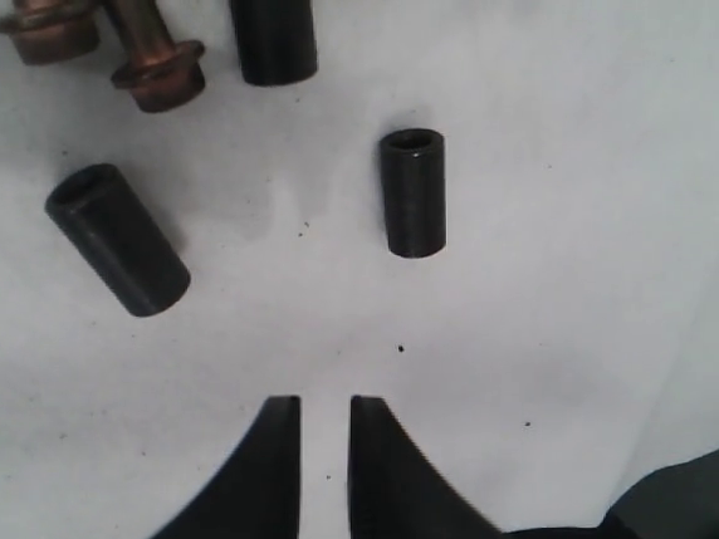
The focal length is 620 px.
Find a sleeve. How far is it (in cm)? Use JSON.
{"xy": [272, 38], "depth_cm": 13.2}
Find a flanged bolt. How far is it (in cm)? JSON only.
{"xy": [157, 70], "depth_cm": 12.4}
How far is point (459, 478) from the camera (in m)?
0.268
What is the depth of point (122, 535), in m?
0.197
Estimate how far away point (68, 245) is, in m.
0.147
